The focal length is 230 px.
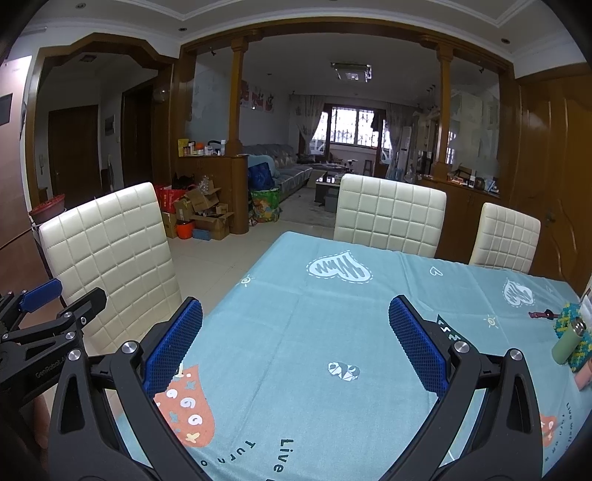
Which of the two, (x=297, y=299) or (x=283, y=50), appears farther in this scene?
(x=283, y=50)

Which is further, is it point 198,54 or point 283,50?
point 283,50

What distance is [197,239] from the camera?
2315mm

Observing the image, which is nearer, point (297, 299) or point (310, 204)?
point (297, 299)

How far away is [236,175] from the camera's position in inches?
88.53

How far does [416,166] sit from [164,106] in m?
4.671

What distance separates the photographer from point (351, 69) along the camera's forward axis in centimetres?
297.7

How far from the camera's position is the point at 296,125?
537.0 centimetres

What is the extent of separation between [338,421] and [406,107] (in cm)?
608.9

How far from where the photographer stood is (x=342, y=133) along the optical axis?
517.8 cm

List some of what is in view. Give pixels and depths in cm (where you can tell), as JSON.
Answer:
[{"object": "teal tablecloth", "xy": [315, 326], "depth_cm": 39.2}, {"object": "green bottle", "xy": [568, 342]}]

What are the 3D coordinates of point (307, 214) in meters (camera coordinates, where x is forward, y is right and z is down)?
(3.203, 0.166, -0.330)

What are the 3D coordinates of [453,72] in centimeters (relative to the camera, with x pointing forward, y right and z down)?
(174.4, 197.0, -206.0)

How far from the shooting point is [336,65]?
2977 mm

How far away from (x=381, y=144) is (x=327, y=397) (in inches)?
228.10

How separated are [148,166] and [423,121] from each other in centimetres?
520.8

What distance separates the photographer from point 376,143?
505.8 cm

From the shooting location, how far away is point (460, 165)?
193.8 centimetres
